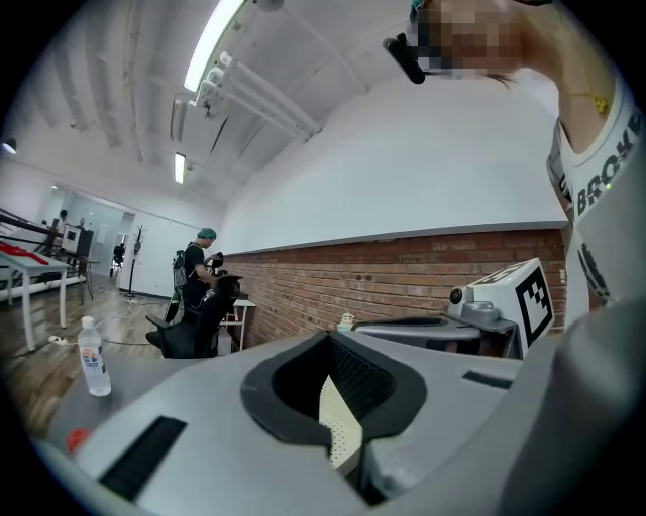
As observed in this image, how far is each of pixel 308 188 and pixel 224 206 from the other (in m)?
4.242

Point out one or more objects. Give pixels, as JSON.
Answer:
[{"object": "black chair", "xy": [191, 323]}, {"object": "cream box wall", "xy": [337, 417]}]

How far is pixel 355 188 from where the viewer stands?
973mm

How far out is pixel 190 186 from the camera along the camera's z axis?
10.911 feet

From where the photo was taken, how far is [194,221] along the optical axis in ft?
11.604

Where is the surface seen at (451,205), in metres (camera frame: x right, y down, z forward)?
(0.589, -0.237, 0.570)

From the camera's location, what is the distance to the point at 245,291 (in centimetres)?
210.5

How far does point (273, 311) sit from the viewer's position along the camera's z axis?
1.517m

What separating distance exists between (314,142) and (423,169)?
1.349 m

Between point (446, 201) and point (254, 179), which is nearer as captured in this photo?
point (446, 201)

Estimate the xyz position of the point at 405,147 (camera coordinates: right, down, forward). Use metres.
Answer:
(0.506, -0.683, 0.775)

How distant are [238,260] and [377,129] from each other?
2788 millimetres

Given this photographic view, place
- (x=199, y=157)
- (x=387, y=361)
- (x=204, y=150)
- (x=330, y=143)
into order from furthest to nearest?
(x=199, y=157) → (x=204, y=150) → (x=330, y=143) → (x=387, y=361)

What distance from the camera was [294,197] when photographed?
4.842 ft

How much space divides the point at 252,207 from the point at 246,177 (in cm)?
128.8

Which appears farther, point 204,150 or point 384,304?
point 204,150

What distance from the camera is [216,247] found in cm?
390.8

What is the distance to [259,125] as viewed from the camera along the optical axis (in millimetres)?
1757
